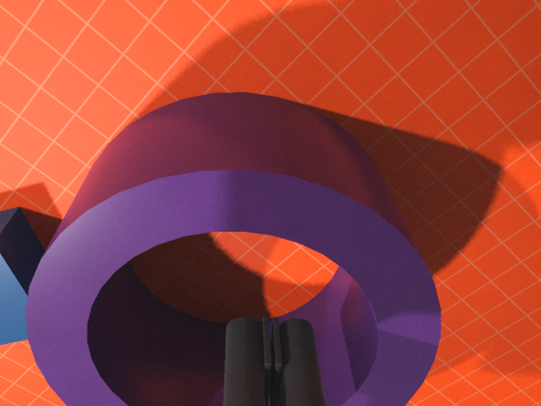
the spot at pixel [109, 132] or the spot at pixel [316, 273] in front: The spot at pixel [109, 132]
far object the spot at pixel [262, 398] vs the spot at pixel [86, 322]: The spot at pixel [86, 322]
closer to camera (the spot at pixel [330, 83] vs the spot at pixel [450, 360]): The spot at pixel [330, 83]
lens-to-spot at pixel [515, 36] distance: 14 centimetres
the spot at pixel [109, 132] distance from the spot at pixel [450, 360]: 16 centimetres
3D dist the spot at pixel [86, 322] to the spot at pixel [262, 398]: 5 centimetres
